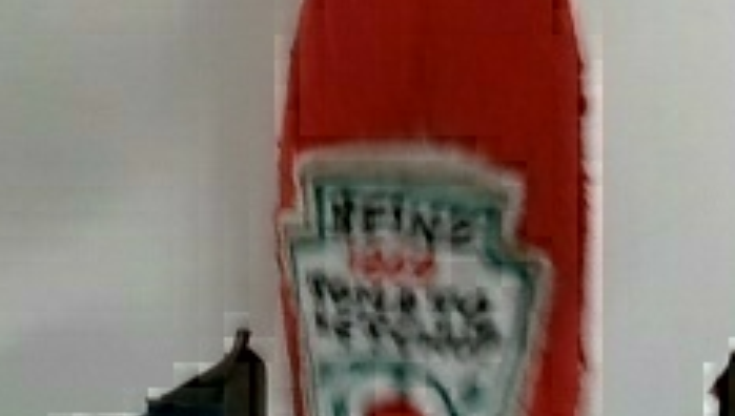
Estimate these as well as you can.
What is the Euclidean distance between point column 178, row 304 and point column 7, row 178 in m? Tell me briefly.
0.048 m
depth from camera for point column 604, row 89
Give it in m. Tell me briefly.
Around 0.224 m.
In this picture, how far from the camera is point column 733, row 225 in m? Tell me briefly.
I'd estimate 0.220 m.
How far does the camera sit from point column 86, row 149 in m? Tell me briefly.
That's 0.214 m.
